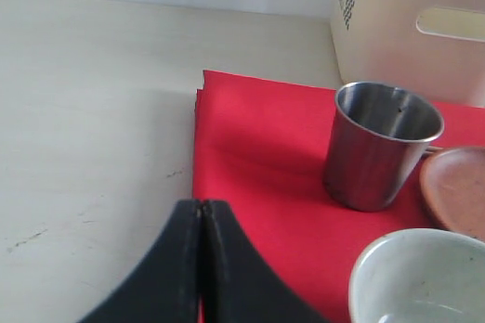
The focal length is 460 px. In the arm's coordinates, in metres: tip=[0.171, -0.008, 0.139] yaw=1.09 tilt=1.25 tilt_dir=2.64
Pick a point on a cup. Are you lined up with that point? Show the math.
Cup: pixel (378, 145)
Where the gripper would land if it went straight down: below the picture
Offset right in the picture ≈ 0.130 m
Offset up in the picture ≈ 0.158 m
Picture right, in the arm's axes = (cos(yaw), sin(yaw)) = (cos(1.09), sin(1.09)) = (0.462, 0.887)
Picture up, in the arm's axes = (-sin(yaw), cos(yaw)) = (-0.887, 0.462)
Move = offset right · picture right + offset up · picture up = 0.130 · (0.462, 0.887) + 0.158 · (-0.887, 0.462) = (-0.080, 0.188) m
Target = tip + move = (0.171, -0.008) + (-0.080, 0.188) = (0.091, 0.180) m
Distance to move = √((-0.080)² + 0.188²) = 0.204 m
Lined up (within 0.02 m)? 0.204 ≥ 0.02, so no
